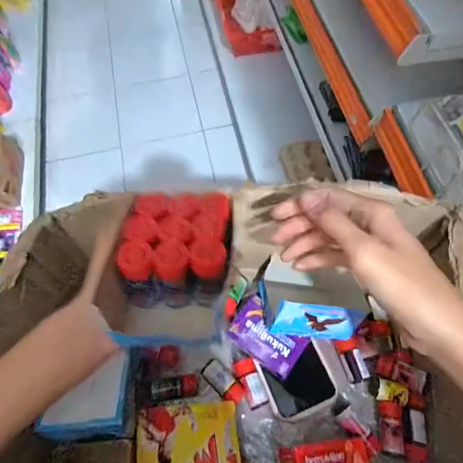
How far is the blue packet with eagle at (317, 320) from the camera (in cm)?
38.8
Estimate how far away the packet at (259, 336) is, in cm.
40.7
